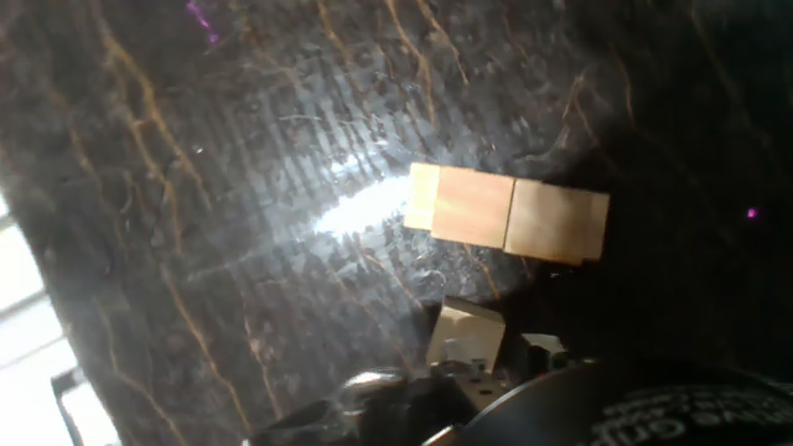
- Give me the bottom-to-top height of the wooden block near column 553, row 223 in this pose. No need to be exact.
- ~0.06 m
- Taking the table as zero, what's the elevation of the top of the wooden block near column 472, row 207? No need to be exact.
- ~0.06 m
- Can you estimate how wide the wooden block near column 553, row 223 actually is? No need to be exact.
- ~0.03 m
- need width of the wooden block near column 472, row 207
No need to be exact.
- ~0.03 m
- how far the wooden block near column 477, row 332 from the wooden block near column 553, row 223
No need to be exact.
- ~0.06 m
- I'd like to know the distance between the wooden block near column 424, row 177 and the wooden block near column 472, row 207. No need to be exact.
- ~0.04 m
